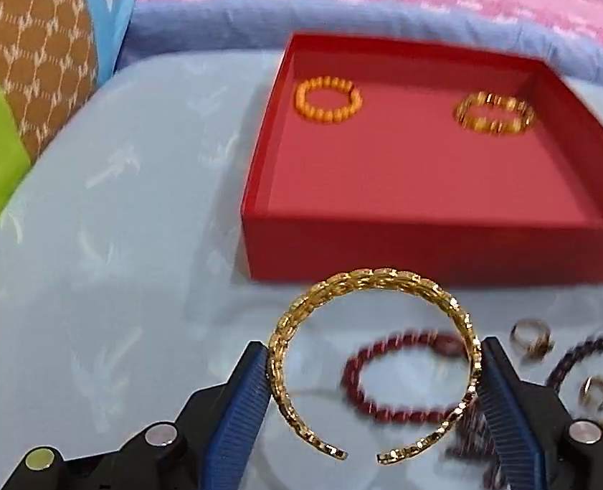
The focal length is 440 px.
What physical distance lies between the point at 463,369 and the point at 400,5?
45.5 cm

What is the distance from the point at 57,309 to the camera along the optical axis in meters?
0.22

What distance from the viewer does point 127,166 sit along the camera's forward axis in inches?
11.91

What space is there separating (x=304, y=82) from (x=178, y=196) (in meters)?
0.17

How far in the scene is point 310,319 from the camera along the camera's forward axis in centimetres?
21.5

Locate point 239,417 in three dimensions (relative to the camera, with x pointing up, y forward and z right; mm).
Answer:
(-38, 94, -15)

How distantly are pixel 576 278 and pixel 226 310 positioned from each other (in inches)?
7.56

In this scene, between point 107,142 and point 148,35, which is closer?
point 107,142

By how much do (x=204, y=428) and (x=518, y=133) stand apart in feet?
1.14

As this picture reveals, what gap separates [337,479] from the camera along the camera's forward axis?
0.527ft

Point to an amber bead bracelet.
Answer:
(495, 111)

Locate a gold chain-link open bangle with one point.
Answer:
(330, 293)

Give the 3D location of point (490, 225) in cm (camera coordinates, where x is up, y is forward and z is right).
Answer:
(0.9, 18.6, 8.5)

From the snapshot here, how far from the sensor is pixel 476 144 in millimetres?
319

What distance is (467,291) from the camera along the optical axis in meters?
0.22

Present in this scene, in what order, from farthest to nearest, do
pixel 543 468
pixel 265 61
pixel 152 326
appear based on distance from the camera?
1. pixel 265 61
2. pixel 152 326
3. pixel 543 468

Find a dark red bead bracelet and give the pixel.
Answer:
[390, 405]

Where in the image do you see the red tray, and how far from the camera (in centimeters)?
(442, 253), 20.2 centimeters

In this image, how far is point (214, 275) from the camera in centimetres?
23.4

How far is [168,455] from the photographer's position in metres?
0.07

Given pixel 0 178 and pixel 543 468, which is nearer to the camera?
pixel 543 468

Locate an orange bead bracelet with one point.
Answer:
(328, 100)
